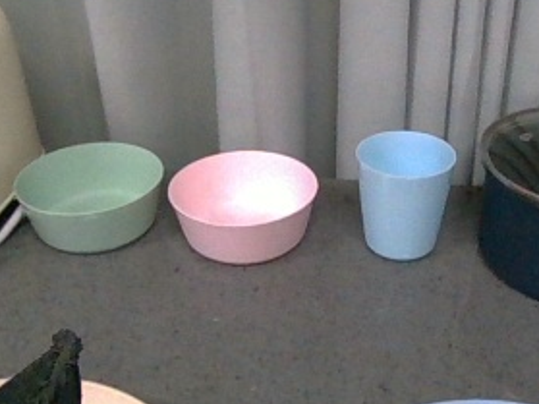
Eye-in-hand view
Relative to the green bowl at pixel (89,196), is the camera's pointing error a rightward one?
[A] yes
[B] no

A

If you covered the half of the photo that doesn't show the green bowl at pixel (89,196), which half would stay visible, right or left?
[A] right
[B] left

B

